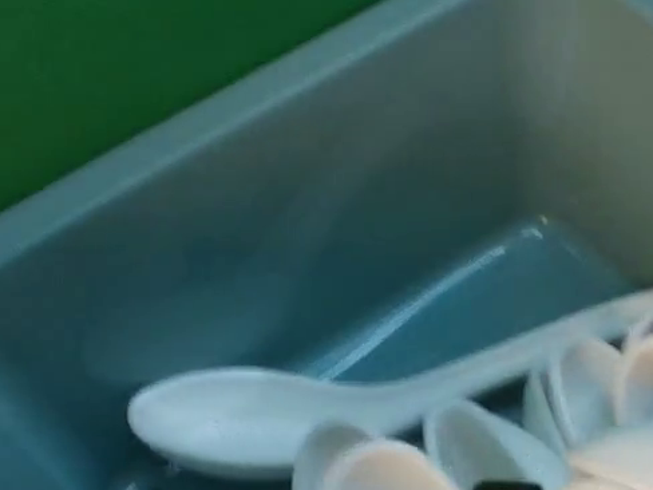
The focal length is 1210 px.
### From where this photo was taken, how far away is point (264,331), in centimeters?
37.0 centimeters

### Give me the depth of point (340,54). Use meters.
0.331 meters

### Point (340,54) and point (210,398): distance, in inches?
3.9 inches

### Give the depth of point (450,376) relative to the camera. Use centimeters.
32.6 centimeters

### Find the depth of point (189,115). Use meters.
0.328 meters

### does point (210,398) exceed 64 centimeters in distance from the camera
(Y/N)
N

